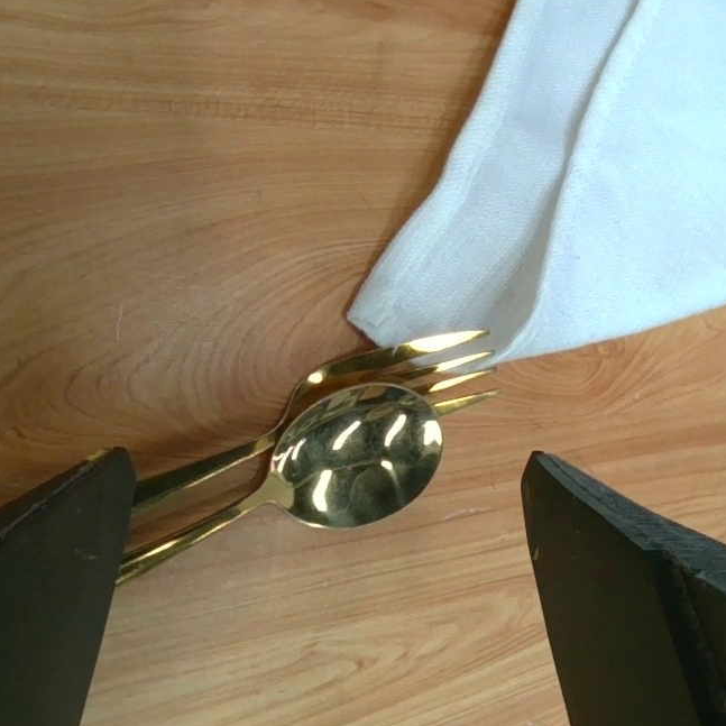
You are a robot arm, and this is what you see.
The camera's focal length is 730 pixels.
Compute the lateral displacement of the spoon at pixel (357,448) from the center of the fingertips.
right by 7 mm
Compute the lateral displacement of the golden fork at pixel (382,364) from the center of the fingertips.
right by 14 mm
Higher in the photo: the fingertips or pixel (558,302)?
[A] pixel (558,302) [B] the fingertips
A
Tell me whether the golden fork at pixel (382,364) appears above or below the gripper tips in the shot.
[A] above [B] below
A
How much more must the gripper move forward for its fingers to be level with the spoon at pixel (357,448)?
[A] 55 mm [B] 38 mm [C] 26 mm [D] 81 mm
C
